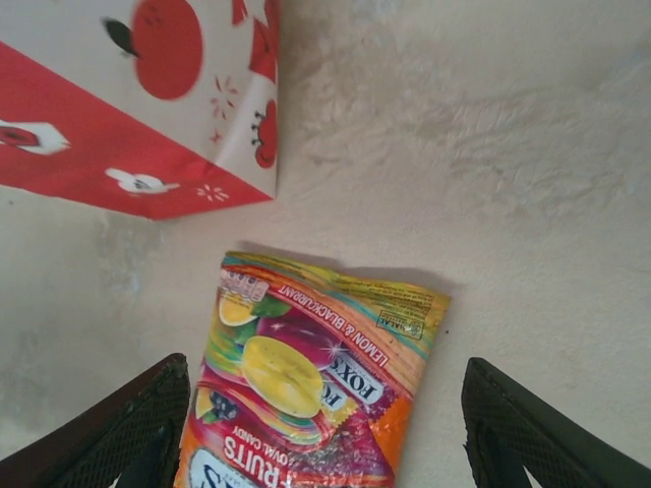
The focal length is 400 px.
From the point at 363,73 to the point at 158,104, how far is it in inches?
4.77

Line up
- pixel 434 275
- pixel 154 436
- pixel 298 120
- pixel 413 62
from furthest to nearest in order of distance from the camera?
pixel 298 120, pixel 413 62, pixel 434 275, pixel 154 436

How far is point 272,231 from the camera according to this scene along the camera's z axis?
24.7 centimetres

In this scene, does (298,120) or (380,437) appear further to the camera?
(298,120)

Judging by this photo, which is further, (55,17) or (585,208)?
(585,208)

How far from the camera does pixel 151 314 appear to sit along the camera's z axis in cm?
28.8

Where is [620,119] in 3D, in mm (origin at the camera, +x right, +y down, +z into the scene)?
(126, -52, 168)

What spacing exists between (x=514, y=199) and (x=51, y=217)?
15.45 inches

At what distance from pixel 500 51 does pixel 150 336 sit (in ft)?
0.923

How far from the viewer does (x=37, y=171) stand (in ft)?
0.627

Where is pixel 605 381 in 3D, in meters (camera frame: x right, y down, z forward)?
(0.112, 0.056, 0.158)

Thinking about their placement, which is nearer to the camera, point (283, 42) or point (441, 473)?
point (441, 473)

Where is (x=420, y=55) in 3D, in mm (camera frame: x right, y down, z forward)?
(53, -101, 216)

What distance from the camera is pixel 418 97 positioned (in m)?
0.213

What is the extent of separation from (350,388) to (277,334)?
0.045m

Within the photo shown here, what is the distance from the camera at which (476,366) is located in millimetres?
86

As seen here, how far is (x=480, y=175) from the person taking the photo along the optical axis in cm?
19.2

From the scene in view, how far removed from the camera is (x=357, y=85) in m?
0.233

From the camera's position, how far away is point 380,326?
183 mm

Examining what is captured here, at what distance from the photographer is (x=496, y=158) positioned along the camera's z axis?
0.190 meters

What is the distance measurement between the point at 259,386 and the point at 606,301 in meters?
0.160

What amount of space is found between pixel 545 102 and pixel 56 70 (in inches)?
7.76

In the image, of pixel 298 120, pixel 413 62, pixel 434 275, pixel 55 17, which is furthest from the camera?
pixel 298 120
